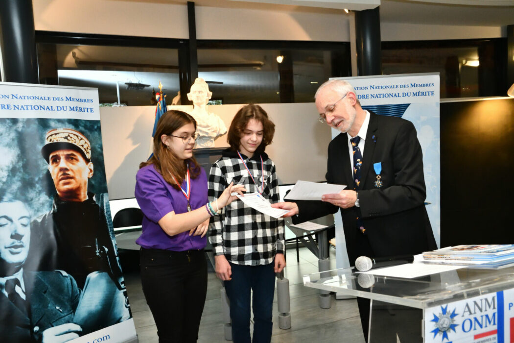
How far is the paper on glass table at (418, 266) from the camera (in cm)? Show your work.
Edge pixels: (358, 272), (465, 267)
Real span: about 39.7 cm
Span in the image = sqrt((465 - 358)^2 + (272 - 267)^2) = 107 px
Focal length: about 410 px
Depth = focal length * real span / span in the image = 410 * 39.7 / 107 = 152.1 cm
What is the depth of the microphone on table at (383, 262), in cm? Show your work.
Edge pixels: (354, 262), (412, 261)
Real span: about 23.0 cm
Span in the image = sqrt((412 - 354)^2 + (262 - 261)^2) = 58 px
Depth = focal length * real span / span in the image = 410 * 23.0 / 58 = 162.6 cm
